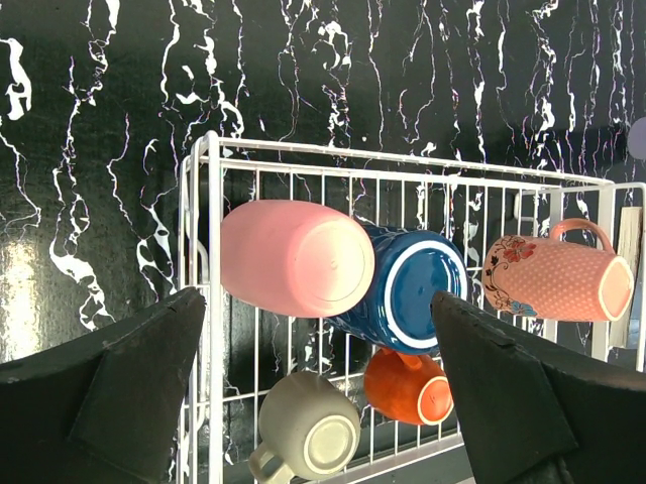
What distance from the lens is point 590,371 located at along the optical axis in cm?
7.3

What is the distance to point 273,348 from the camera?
346 millimetres

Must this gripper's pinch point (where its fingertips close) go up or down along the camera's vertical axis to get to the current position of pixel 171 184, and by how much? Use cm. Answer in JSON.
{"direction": "up", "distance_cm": 6.7}

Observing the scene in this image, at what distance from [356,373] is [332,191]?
0.589 ft

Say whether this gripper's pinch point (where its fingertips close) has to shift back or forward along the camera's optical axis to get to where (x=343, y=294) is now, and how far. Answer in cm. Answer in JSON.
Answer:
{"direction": "forward", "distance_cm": 5.3}

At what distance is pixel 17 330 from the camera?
0.861ft

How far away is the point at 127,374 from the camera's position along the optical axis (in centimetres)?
8.8

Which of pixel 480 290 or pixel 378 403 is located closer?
pixel 378 403

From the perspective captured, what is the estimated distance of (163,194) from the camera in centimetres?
30.0

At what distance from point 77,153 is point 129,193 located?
0.04 meters

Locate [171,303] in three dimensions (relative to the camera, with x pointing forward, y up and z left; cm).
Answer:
(11.9, -1.7, 4.6)

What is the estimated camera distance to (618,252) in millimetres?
586

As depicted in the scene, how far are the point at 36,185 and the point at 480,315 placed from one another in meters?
0.29

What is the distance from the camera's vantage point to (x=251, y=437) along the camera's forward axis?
0.34m

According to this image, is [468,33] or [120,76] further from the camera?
[468,33]

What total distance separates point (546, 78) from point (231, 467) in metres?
0.57

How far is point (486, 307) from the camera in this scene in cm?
46.3

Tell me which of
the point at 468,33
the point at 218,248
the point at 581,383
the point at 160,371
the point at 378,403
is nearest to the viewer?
the point at 581,383

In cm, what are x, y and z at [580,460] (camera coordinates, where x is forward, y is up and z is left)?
(6.7, -3.7, -4.4)

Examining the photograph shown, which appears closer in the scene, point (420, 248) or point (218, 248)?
point (218, 248)

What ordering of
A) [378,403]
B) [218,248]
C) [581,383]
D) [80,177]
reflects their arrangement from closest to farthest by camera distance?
[581,383] → [218,248] → [80,177] → [378,403]

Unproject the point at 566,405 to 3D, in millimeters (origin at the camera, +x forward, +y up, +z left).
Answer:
(69, -28, -43)

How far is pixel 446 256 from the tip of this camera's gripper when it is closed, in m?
0.14

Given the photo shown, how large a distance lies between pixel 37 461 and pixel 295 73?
338mm

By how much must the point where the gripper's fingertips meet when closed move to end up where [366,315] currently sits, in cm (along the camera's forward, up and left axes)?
(9.8, -2.4, -2.8)

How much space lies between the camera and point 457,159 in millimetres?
436

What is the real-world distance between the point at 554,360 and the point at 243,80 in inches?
12.38
